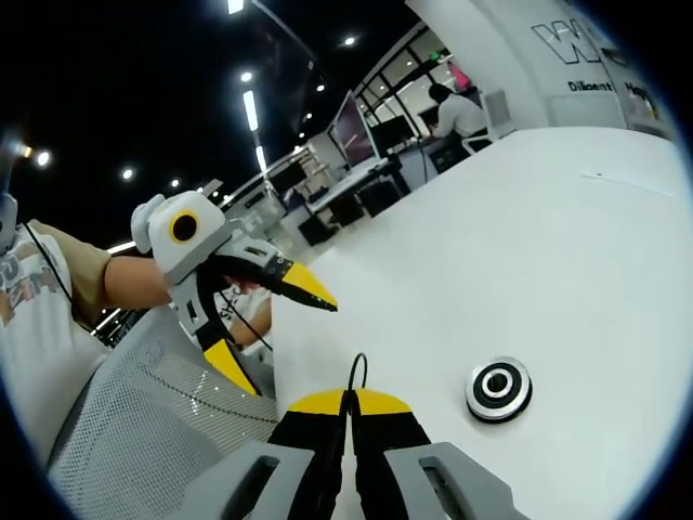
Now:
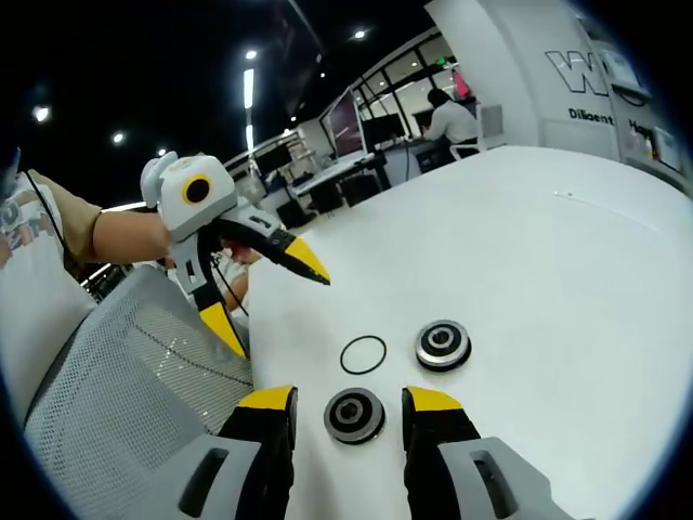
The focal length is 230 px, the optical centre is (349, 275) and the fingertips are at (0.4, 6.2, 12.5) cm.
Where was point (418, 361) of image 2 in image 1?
[469, 411]
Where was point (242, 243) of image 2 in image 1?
[240, 276]
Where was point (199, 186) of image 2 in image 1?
[185, 224]
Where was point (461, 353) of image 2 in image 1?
[522, 400]
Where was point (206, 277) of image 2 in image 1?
[208, 316]
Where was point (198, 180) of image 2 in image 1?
[183, 217]
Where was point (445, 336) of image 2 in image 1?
[502, 380]
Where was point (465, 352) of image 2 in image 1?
[525, 398]
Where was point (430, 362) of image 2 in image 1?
[484, 415]
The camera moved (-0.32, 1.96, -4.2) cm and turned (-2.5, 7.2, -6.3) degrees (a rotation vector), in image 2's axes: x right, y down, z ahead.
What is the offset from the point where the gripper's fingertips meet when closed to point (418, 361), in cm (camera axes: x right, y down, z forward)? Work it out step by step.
In image 1: (469, 411)
Lens distortion: too large to triangulate
Depth ≈ 16.4 cm
Right of the camera ≈ 5.4 cm
Down from the camera ≈ 6.7 cm
From the fingertips = (right, down, depth) - fingertips = (5.4, 6.7, 16.4) - (0.4, 6.2, 12.5) = (5.0, 0.5, 3.9) cm
Would closing now pinch that exact spot? no
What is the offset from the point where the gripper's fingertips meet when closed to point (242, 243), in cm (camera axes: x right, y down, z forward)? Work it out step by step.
In image 1: (240, 276)
Lens distortion: too large to triangulate
Depth ≈ 21.4 cm
Right of the camera ≈ -10.9 cm
Down from the camera ≈ -3.2 cm
From the fingertips = (right, down, depth) - fingertips = (-10.9, -3.2, 21.4) - (0.4, 6.2, 12.5) = (-11.3, -9.4, 8.9) cm
Would closing now pinch that exact spot? no
